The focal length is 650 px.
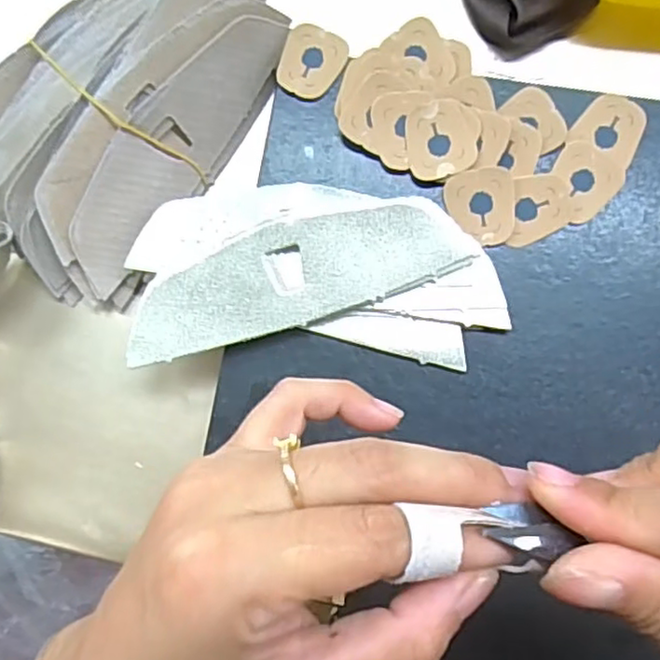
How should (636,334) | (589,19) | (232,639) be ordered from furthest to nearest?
(589,19)
(636,334)
(232,639)

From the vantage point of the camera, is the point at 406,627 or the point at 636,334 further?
the point at 636,334

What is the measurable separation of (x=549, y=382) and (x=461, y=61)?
17.0 cm

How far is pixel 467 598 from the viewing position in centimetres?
16.1

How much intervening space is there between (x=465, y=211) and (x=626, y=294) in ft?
0.294

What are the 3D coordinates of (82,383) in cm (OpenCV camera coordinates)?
(-13.6, 2.9, 35.6)

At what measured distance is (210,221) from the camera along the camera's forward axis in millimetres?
333

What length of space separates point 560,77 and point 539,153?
0.064 metres

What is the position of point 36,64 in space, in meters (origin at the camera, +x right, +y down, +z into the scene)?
(-0.151, -0.137, 0.334)

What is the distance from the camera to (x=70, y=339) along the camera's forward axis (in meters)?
0.360

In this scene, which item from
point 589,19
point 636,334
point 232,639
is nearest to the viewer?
point 232,639

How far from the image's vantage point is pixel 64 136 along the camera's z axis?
1.052 ft

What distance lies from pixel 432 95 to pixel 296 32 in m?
0.081

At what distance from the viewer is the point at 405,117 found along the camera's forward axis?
1.081ft

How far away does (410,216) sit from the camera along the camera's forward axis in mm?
316

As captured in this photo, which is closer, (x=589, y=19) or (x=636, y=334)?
(x=636, y=334)

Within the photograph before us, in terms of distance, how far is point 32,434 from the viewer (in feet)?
1.166

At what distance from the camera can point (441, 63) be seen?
1.091 feet

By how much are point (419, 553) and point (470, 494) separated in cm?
2.4

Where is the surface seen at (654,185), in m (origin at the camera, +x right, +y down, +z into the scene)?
(0.164, -0.073, 0.326)

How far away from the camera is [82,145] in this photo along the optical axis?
0.322 metres

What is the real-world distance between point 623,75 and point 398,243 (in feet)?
0.547

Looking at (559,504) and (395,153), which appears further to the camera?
(395,153)
